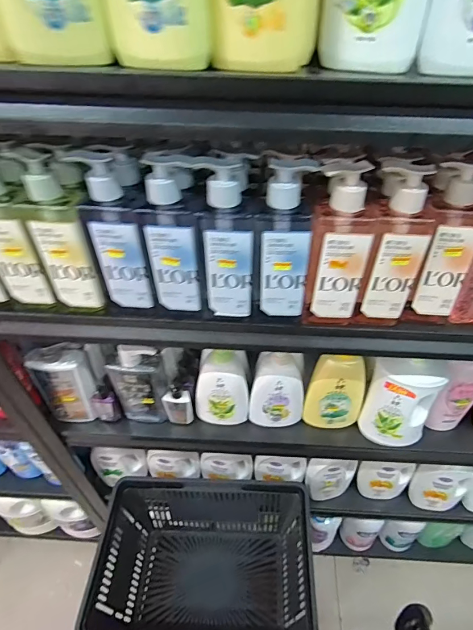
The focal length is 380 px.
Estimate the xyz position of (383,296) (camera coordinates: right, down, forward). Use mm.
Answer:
(196, -24, 504)

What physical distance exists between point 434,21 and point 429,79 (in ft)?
0.145

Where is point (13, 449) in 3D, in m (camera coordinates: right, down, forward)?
(-0.561, 0.342, 0.989)

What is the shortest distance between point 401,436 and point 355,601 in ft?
3.181

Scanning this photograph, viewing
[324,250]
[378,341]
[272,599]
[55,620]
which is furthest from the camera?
[55,620]

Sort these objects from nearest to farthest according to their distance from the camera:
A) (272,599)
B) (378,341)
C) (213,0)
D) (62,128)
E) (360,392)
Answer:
(213,0)
(62,128)
(378,341)
(360,392)
(272,599)

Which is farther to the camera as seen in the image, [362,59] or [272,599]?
[272,599]

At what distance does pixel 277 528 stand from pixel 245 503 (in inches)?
4.41

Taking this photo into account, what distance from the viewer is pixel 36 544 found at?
1.601m

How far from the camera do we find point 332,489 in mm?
992

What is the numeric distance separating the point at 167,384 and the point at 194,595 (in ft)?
2.129

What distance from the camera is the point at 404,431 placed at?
72.7cm

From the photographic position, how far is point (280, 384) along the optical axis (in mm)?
726

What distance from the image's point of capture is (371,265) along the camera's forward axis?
1.550ft

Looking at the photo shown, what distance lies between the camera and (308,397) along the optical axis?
2.522 ft

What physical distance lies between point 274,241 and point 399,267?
6.31 inches

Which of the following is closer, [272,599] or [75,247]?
[75,247]

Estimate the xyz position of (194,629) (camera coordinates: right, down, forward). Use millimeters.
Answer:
(-105, 793, 958)

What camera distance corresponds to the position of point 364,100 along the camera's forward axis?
1.277 ft

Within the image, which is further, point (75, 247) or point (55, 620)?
point (55, 620)

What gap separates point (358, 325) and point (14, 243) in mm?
468

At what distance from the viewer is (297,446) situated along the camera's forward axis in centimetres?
83.2

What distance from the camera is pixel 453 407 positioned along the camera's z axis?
743 millimetres
